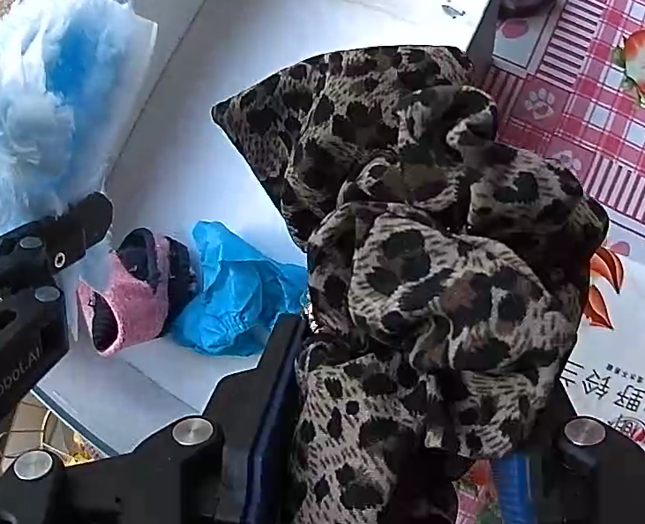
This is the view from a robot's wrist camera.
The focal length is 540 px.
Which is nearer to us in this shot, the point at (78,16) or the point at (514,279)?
The point at (514,279) is closer to the camera.
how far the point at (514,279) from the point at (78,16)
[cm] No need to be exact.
Best guess: 13 cm.
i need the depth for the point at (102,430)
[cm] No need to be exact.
Roughly 25 cm.
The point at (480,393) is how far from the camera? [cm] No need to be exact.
I'd say 8 cm.
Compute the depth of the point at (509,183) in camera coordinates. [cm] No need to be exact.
I'd say 9 cm.
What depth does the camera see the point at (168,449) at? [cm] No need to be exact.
Approximately 8 cm.
